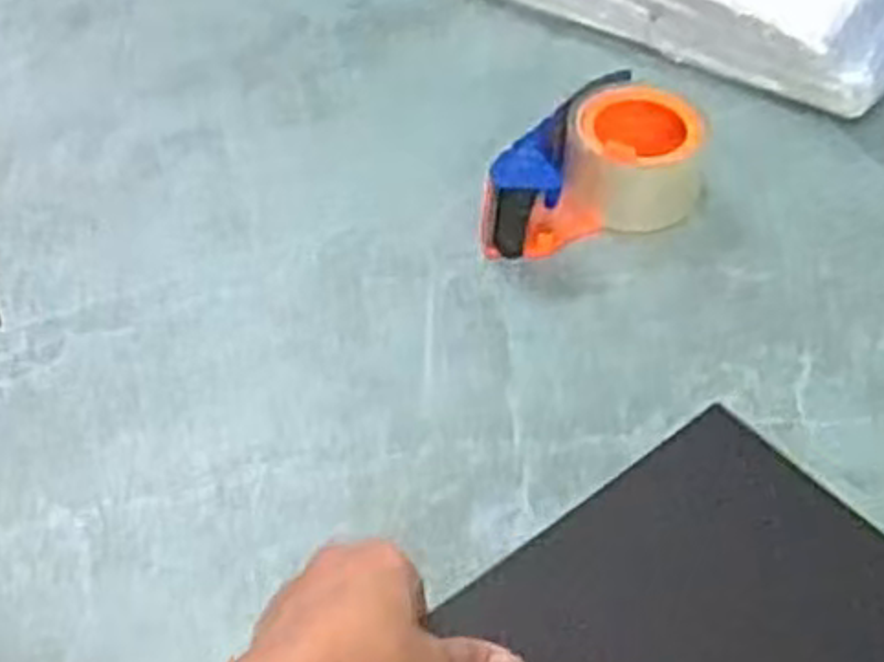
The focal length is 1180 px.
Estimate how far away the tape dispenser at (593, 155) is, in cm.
73.9
